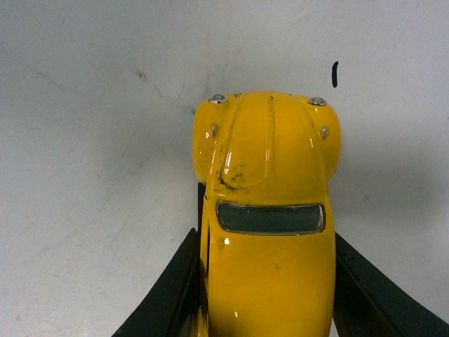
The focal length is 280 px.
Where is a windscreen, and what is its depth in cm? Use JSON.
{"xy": [270, 218], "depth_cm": 7.6}
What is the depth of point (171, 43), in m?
0.107
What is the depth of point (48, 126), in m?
0.102
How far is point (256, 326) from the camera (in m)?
0.069
